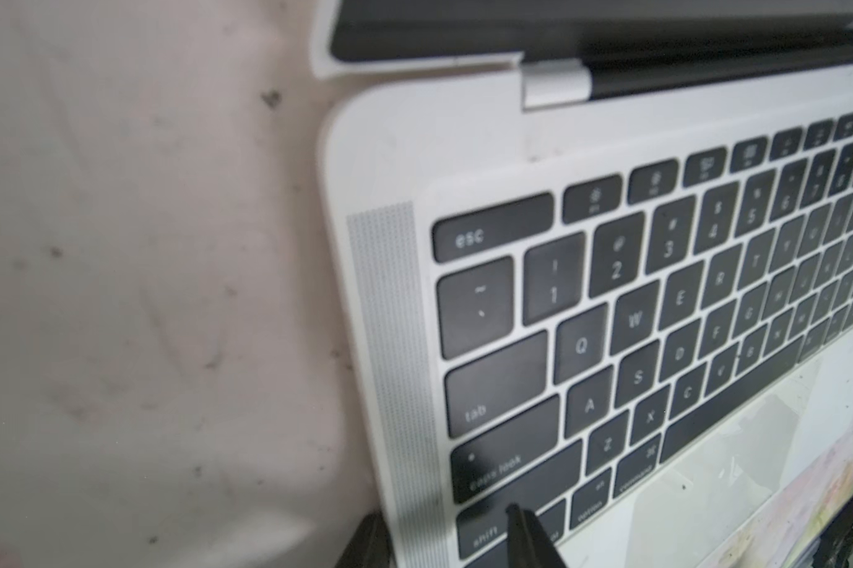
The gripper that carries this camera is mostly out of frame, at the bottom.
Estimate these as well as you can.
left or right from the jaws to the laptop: Right
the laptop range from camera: 3.4 inches
